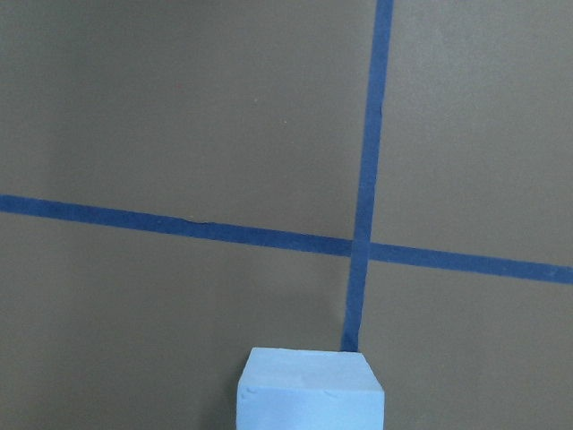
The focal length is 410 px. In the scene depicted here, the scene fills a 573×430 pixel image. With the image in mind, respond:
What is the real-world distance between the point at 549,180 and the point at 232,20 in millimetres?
206

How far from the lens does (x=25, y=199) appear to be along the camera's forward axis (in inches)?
9.34

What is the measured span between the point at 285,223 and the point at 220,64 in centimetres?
10.0

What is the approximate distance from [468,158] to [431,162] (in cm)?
2.1

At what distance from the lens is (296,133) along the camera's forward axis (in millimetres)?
239

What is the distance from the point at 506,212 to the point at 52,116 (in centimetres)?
26.8

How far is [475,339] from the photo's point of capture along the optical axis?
0.23 metres

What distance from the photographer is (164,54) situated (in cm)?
24.2

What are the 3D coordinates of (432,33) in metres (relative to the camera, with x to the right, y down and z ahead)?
(0.086, -0.105, 0.242)

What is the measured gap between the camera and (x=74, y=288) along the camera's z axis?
23.4cm

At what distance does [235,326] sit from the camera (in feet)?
0.76

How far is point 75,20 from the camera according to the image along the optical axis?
0.24m

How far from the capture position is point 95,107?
0.24 meters

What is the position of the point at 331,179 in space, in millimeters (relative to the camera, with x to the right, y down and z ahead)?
(26, -19, 237)

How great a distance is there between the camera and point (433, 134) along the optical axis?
9.37 inches

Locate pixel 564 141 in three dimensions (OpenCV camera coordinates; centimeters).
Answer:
(16.0, -4.2, 23.7)

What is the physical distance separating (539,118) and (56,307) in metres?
0.30

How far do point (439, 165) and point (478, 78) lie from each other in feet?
0.18
